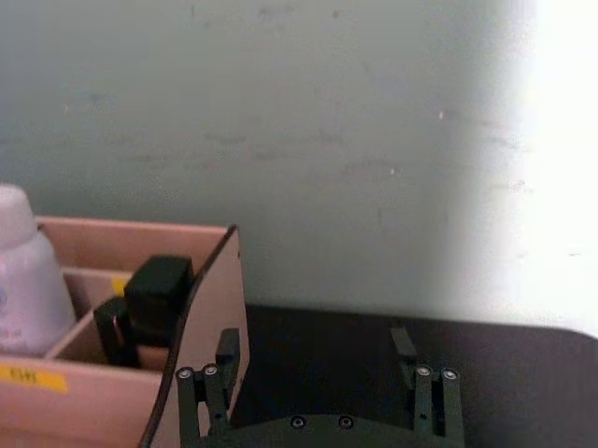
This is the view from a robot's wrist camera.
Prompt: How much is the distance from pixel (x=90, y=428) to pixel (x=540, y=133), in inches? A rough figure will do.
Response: roughly 15 inches

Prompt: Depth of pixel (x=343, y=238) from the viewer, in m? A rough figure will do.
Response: roughly 0.37 metres

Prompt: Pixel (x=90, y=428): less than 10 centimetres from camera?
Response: no

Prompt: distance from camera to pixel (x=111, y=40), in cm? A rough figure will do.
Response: roughly 32 centimetres

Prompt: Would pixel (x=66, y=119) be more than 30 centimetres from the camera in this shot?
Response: yes

